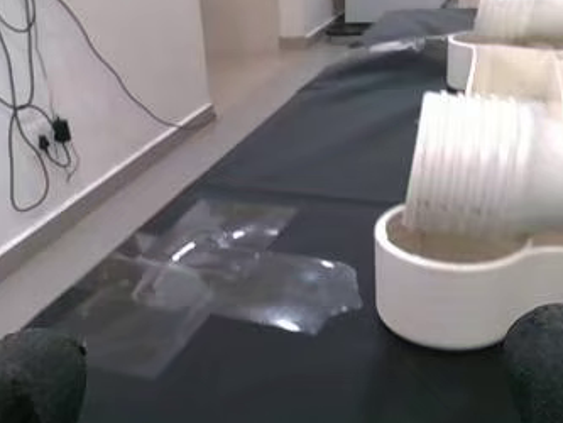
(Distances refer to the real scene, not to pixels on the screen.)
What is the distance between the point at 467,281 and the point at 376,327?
54 millimetres

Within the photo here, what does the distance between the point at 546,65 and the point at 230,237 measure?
263 mm

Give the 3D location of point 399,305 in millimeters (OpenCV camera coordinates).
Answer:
(42, 33, 244)

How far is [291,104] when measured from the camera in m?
0.535

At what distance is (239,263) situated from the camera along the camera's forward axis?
32.0 cm

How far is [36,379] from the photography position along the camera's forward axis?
0.254ft

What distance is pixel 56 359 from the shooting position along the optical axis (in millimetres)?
86

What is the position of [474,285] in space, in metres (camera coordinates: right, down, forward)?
(0.062, 0.024, 0.225)

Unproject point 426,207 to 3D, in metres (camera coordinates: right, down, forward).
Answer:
(0.046, -0.001, 0.221)

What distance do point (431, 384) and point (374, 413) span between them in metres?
0.025

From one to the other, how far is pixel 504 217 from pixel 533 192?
1.1cm

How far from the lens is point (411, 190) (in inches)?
8.74

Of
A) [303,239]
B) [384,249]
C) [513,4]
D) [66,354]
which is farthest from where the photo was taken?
[513,4]

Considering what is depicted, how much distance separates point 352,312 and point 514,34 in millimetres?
307

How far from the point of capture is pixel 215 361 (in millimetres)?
251

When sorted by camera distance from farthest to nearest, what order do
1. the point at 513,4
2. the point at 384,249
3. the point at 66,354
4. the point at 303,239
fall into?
the point at 513,4 > the point at 303,239 > the point at 384,249 > the point at 66,354

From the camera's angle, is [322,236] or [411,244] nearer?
[411,244]

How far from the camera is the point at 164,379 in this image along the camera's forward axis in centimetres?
24.2

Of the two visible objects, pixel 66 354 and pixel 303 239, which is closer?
pixel 66 354

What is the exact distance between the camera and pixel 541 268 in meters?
0.219

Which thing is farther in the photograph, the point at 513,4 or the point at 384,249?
the point at 513,4

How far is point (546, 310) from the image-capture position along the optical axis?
97 mm
